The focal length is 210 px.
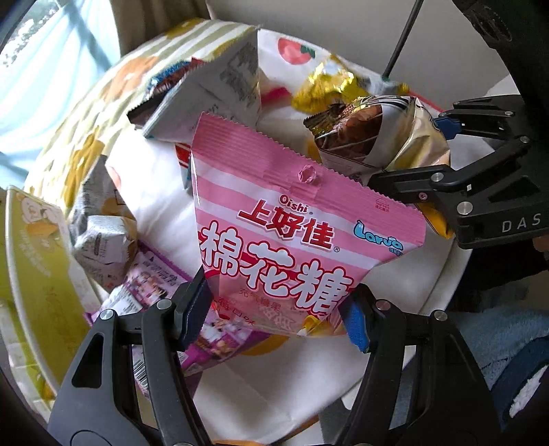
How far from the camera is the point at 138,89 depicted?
0.621 m

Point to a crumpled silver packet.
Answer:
[103, 240]

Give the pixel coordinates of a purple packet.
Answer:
(161, 284)

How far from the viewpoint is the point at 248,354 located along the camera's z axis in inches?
6.91

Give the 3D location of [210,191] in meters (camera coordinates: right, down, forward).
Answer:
(-0.023, -0.008, 0.072)

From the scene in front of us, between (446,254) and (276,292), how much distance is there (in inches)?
7.68

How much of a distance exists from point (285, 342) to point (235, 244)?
15.3 centimetres

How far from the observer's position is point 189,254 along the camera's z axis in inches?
8.41

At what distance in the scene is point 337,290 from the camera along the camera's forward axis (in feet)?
0.271

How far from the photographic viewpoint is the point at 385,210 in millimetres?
70

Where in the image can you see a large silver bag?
(223, 89)

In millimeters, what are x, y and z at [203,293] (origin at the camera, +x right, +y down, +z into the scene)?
(-34, 39, 91)

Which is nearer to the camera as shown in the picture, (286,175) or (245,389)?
(286,175)

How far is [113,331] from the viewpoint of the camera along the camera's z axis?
0.056m

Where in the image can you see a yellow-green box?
(38, 274)

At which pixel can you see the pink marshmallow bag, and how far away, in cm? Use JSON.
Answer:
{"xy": [295, 233], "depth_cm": 7.4}

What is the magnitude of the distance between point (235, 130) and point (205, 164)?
1.6 centimetres

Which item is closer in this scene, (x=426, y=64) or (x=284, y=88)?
(x=284, y=88)

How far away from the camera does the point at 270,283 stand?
0.086 meters

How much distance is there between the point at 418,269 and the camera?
172 millimetres

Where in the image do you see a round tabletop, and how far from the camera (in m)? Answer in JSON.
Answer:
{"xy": [443, 271], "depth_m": 0.160}

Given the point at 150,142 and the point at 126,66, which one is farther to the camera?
the point at 126,66
